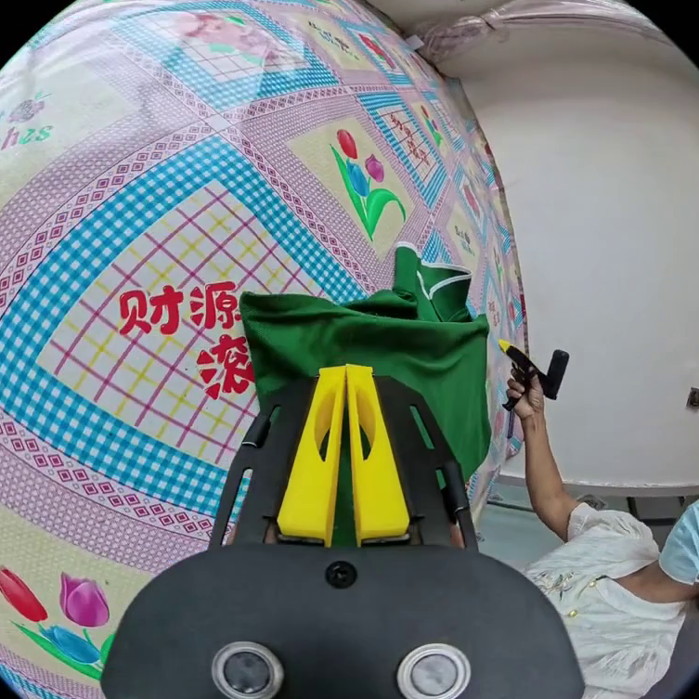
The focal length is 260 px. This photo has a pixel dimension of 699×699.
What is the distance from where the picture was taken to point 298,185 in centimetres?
28.3

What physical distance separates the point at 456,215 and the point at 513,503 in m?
3.870

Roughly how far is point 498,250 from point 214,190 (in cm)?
137.7

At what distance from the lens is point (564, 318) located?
1.252 metres

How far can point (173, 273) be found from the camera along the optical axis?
0.182 metres

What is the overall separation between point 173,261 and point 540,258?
1.804 metres

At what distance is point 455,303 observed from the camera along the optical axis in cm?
55.2

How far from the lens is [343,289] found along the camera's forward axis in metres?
0.327

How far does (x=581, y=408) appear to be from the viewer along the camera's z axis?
1.200m

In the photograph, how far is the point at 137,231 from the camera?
0.158 metres

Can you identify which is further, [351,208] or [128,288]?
[351,208]

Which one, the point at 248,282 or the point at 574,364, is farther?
the point at 574,364

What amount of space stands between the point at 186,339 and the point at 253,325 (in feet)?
0.193

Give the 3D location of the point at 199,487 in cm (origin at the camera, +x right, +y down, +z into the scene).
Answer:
(-13.0, 11.5, 18.0)

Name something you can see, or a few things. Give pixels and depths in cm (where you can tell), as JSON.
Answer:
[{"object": "white-trimmed collar", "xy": [444, 283], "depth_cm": 52.6}, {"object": "green t-shirt", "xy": [384, 348], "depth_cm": 34.1}, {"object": "white wall", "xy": [643, 247]}, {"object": "patterned bedsheet", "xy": [132, 227]}]

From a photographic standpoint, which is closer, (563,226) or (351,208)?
(351,208)

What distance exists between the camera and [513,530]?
7.914 feet

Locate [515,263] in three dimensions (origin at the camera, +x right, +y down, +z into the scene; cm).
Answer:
(104.1, -56.3, 140.8)
